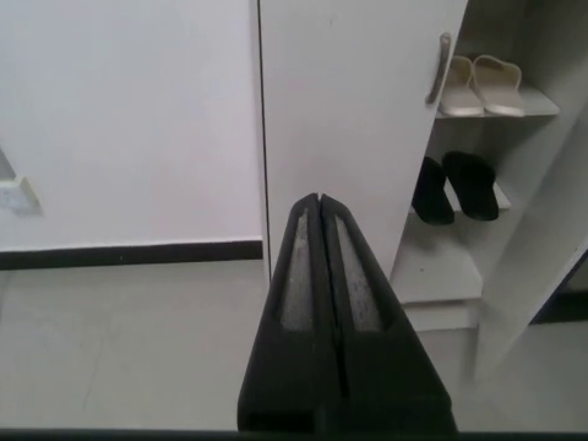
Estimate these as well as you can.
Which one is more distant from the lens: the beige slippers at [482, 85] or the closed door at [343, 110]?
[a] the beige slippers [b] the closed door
a

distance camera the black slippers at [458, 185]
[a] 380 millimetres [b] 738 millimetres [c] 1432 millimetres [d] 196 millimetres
b

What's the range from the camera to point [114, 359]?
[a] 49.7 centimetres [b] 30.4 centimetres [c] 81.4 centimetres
c

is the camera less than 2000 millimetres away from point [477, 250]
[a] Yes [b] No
a

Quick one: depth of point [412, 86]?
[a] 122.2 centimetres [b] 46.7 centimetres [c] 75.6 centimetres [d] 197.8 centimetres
b

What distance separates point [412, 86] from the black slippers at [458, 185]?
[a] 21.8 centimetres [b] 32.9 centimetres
b

